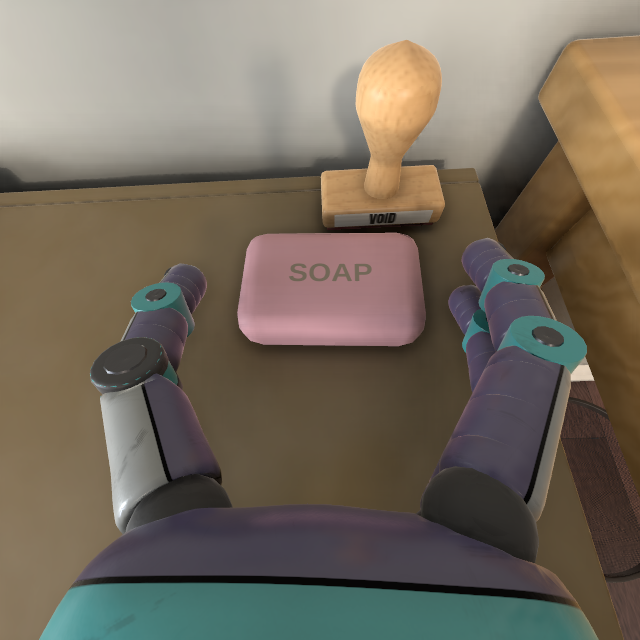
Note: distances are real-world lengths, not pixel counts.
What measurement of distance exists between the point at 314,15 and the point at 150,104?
105 mm

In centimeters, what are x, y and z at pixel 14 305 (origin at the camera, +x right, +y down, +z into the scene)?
(-15.8, -0.8, 15.9)

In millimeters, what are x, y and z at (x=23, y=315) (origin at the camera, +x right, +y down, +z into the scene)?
(-151, -2, 156)

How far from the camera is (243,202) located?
0.593 feet

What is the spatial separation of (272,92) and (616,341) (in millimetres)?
238

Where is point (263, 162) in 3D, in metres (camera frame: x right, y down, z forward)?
(-0.040, -0.113, 0.220)

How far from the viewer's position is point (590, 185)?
0.479 feet

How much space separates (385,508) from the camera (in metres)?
0.116

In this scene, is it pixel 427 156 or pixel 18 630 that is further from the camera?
pixel 427 156

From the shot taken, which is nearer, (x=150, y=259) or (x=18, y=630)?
(x=18, y=630)

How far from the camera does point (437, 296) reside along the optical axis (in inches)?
5.92

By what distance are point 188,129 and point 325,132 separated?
0.088 m

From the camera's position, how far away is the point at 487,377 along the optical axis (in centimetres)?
6.4

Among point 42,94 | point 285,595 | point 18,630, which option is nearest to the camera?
point 285,595

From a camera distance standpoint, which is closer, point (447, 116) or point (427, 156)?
point (447, 116)

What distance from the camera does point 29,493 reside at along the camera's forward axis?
123 mm

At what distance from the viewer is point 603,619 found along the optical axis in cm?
10.1

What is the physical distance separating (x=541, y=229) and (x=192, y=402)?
0.775 feet

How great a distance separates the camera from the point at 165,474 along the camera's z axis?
0.182 ft

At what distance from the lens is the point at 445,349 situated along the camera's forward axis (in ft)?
0.458

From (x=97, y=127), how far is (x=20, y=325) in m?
0.131

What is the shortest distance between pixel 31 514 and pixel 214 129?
0.217 metres

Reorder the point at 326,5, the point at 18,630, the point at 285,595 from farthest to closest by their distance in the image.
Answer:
the point at 326,5, the point at 18,630, the point at 285,595
